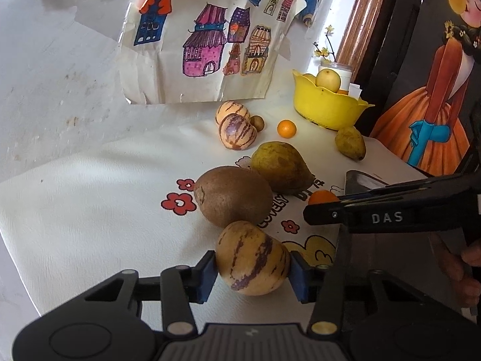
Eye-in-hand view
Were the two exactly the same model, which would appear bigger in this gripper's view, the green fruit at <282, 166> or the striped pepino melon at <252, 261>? The striped pepino melon.
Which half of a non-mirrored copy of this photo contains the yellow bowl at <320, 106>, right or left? Right.
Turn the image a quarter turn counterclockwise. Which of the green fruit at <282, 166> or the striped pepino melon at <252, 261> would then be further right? The striped pepino melon.
